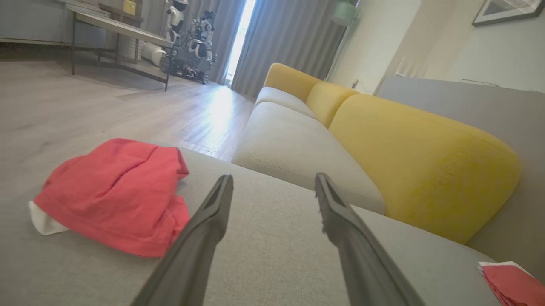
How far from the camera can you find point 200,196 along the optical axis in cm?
33.2

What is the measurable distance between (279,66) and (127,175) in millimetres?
2882

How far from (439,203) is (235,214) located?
0.69 meters

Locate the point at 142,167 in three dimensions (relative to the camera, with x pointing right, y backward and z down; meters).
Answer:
(-0.169, -0.268, 0.006)

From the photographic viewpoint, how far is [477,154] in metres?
0.60

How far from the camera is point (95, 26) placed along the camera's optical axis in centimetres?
191.0

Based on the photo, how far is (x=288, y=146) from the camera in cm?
76.9

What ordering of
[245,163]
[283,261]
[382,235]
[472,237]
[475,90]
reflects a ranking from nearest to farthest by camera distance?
[283,261] < [382,235] < [245,163] < [472,237] < [475,90]

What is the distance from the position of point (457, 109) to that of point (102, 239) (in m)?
1.39

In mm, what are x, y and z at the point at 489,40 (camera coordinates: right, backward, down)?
(1339, -1187, -755)

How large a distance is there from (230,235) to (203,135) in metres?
1.29

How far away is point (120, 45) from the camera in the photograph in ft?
8.39

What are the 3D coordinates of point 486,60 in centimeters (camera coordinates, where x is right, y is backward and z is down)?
(129.5, -117.7, -62.0)

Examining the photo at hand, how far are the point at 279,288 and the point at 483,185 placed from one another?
765 mm

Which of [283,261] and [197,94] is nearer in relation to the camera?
[283,261]

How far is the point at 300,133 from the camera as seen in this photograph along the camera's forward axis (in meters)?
1.01

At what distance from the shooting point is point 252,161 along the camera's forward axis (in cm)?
66.1

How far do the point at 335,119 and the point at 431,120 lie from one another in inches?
34.03

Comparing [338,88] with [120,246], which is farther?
[338,88]

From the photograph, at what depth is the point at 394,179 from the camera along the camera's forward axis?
2.596 feet

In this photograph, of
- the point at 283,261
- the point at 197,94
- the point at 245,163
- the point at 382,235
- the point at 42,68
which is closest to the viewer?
the point at 283,261

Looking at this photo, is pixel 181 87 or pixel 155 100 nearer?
pixel 155 100

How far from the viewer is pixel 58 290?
170mm
